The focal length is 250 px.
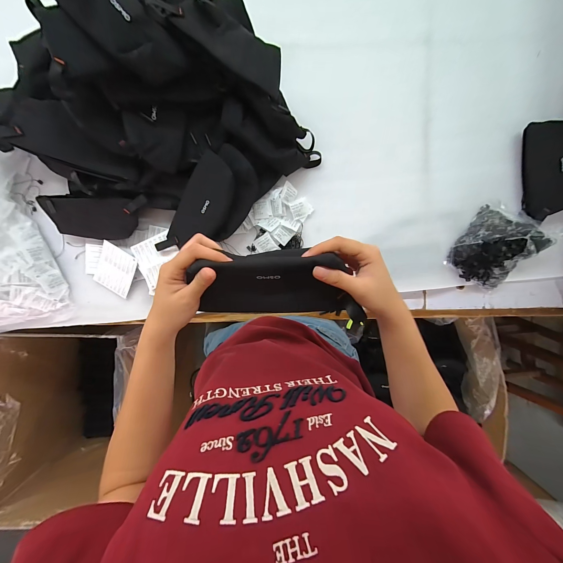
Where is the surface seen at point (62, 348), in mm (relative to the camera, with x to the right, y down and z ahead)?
(-901, 274, 1016)

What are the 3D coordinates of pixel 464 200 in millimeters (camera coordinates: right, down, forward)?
(405, -180, 545)

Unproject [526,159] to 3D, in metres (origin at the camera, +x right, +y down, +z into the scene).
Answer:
(0.514, -0.255, 0.518)

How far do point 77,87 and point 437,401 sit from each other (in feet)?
2.350

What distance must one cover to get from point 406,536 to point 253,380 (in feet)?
0.574

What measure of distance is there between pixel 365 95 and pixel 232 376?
0.596 metres

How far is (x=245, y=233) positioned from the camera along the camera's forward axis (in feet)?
1.803

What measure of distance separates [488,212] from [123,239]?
79.2cm

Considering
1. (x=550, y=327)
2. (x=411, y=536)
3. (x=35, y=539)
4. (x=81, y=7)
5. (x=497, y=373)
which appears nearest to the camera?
(x=411, y=536)

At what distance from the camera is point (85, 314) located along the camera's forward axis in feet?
1.834

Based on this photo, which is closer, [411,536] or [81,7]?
[411,536]

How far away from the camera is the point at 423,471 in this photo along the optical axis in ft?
0.606

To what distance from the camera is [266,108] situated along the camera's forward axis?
0.439 m

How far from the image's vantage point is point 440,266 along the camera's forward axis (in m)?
0.530

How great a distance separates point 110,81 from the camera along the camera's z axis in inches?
16.21

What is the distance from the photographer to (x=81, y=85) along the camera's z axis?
40.3 cm

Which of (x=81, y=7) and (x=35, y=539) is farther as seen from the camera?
(x=81, y=7)

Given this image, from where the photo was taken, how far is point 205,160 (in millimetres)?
459

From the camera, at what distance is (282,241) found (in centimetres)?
53.1

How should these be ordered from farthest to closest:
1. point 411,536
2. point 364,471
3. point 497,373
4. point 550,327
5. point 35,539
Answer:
point 550,327 > point 497,373 > point 35,539 > point 364,471 > point 411,536

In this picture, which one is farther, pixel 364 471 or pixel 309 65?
pixel 309 65

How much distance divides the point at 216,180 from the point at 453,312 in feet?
1.886

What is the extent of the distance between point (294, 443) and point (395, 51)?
73.1 centimetres
